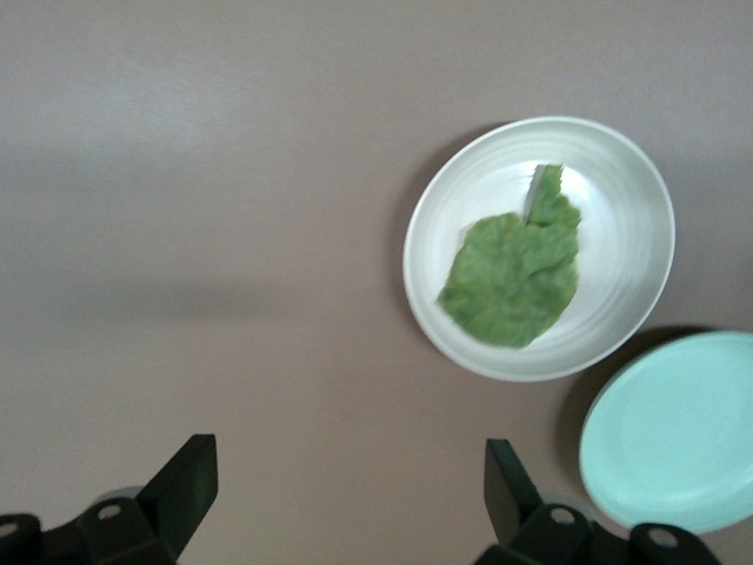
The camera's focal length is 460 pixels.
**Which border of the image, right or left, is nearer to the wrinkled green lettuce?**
right

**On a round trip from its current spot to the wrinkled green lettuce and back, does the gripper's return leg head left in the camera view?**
yes

